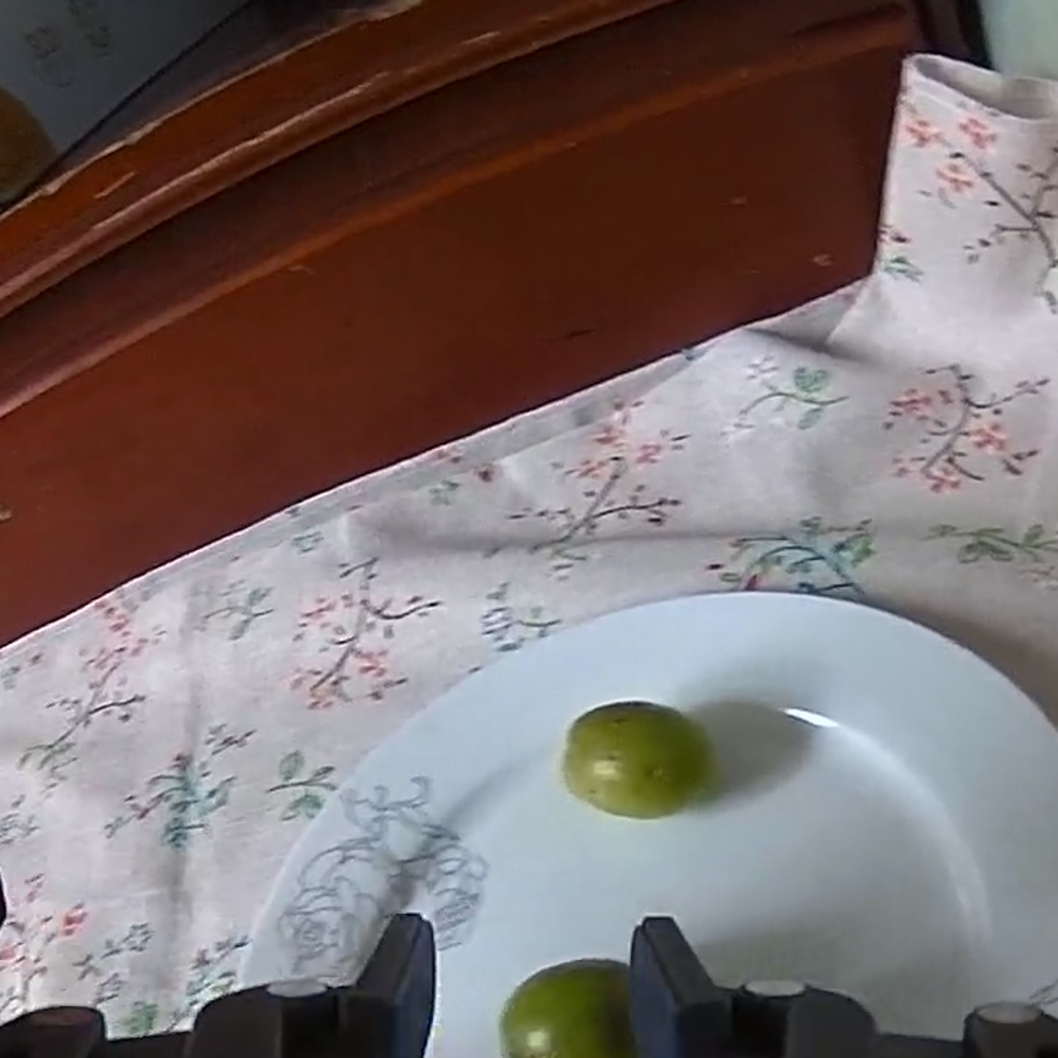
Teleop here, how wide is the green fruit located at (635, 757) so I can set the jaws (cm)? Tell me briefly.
3.5 cm or so.
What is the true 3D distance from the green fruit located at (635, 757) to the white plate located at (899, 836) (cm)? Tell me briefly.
About 6.3 cm, straight-line.
